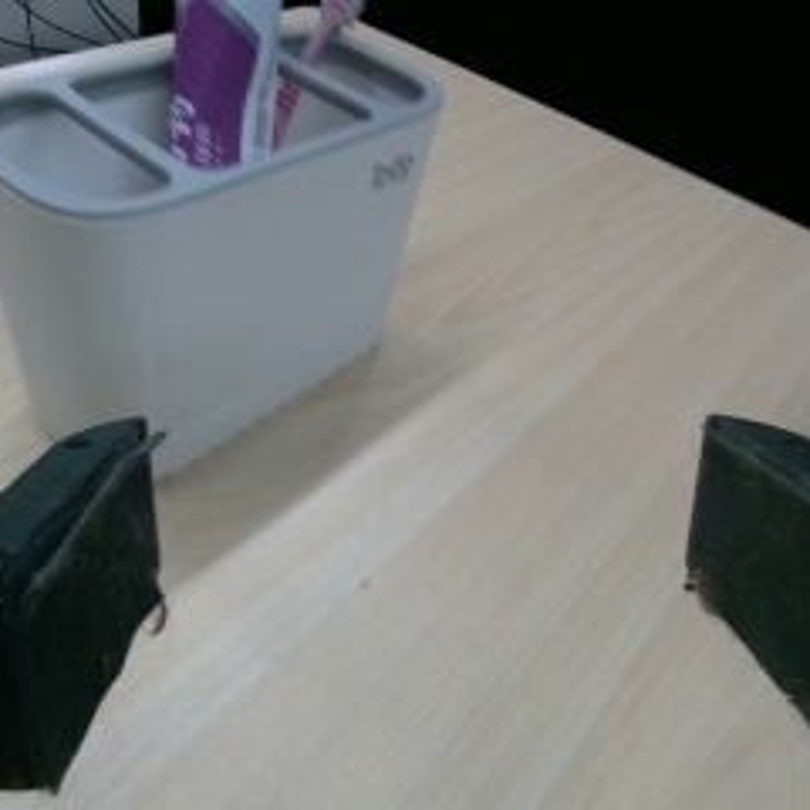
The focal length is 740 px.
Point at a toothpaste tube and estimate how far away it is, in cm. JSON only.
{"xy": [244, 45], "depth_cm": 23.1}
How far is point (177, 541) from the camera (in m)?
0.242
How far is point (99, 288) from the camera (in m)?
0.186
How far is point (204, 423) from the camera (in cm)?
24.9
